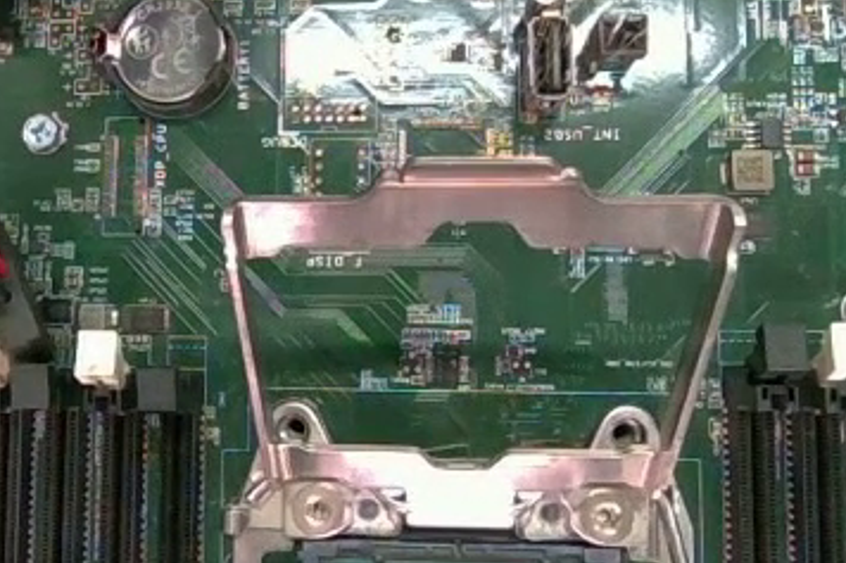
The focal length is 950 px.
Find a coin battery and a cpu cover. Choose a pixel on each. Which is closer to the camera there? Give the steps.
Coin battery: pixel (172, 53), depth ≈ 16.5 cm
Cpu cover: pixel (485, 207), depth ≈ 11.3 cm
Compare the depths: 11.3 < 16.5
Closer to the camera: cpu cover
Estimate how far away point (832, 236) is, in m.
0.156
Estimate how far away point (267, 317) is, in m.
0.164
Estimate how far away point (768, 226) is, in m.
0.158
